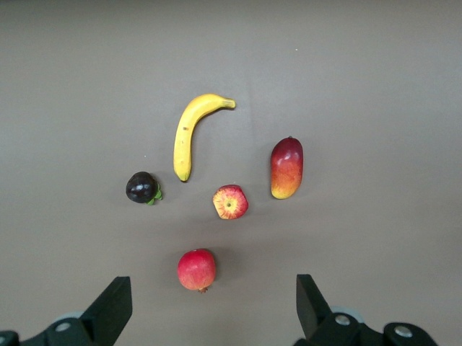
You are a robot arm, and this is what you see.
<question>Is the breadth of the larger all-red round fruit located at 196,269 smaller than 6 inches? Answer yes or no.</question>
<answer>Yes</answer>
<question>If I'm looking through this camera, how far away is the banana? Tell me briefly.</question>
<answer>20.9 inches or so.</answer>
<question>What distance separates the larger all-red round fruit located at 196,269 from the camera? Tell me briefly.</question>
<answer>21.1 inches.</answer>
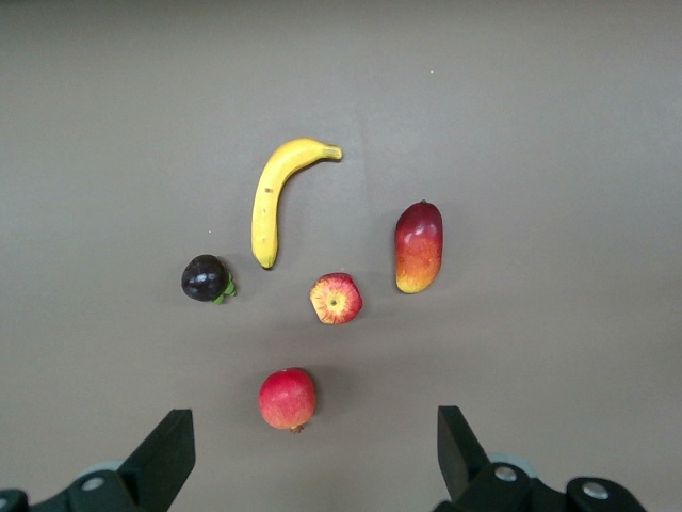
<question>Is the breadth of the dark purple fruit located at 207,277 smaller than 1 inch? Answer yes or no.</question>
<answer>No</answer>
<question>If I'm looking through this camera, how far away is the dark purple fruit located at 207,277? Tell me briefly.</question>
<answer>20.9 inches or so.</answer>
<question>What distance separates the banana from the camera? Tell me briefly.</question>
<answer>20.9 inches.</answer>
